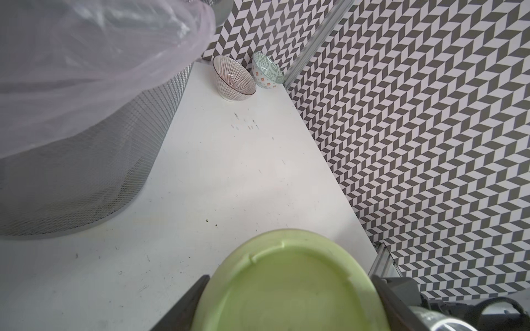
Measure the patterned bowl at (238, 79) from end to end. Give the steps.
Real size ≈ 13.5 cm
Edge pixels: (224, 55), (241, 100)
Size in pixels = √((241 - 224)² + (100 - 55)²) = 48 px
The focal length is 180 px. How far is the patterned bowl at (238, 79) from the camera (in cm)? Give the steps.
Distance = focal length × real size / size in pixels = 180 × 13.5 / 48 = 50.6 cm
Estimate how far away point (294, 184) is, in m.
0.534
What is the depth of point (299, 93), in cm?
74.8
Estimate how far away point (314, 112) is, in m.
0.723
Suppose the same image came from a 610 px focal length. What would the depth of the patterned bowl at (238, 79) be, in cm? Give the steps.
Distance = focal length × real size / size in pixels = 610 × 13.5 / 48 = 171.6 cm
